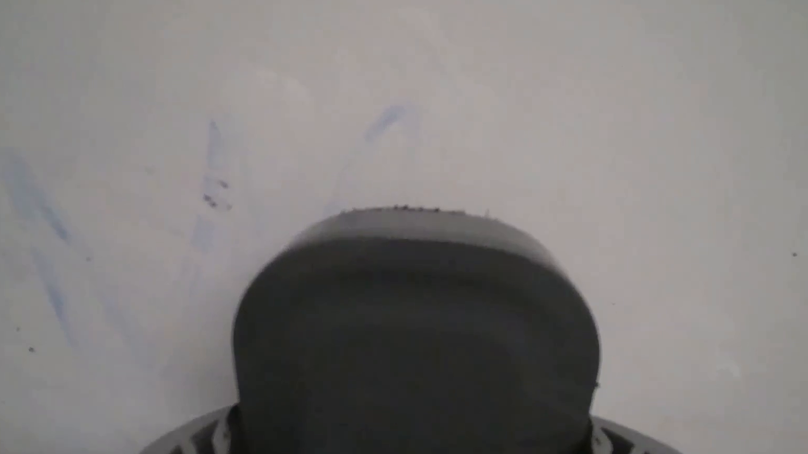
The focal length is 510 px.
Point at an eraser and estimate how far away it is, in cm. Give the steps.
Position in the image: (408, 443)
Endpoints: (243, 443), (585, 443)
Span in the image = 585 - 243 = 342 px
Physical span ≈ 6.3 cm
Distance from the camera = focal length · physical span / span in the image = 510 · 6.3 / 342 = 9.4 cm
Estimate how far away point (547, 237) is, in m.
0.103
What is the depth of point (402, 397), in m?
0.085
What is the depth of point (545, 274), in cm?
8.0
